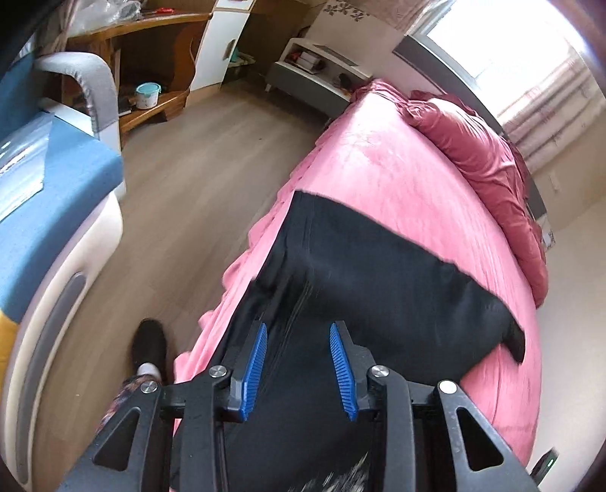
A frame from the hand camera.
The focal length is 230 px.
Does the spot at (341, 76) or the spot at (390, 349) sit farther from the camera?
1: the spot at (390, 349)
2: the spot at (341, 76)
2

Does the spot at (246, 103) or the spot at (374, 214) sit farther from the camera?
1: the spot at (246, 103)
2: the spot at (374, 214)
1

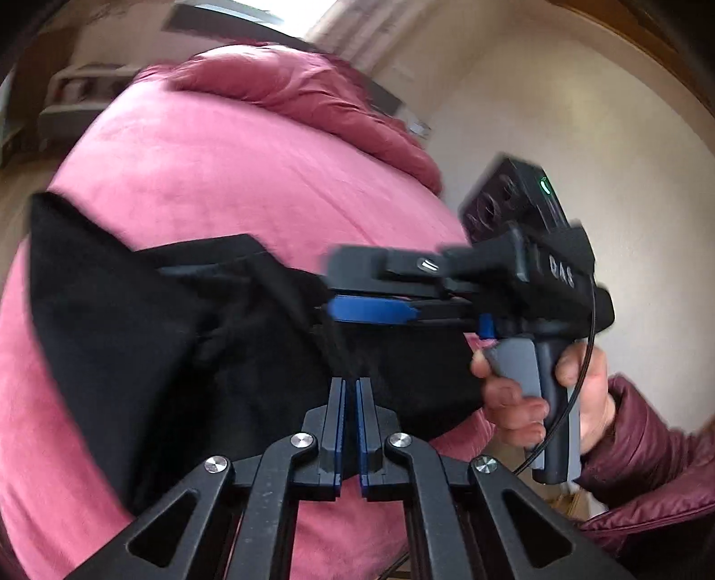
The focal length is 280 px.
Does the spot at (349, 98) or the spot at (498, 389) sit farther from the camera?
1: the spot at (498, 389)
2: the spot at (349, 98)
2

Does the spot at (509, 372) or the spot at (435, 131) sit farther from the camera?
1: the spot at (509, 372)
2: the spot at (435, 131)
2

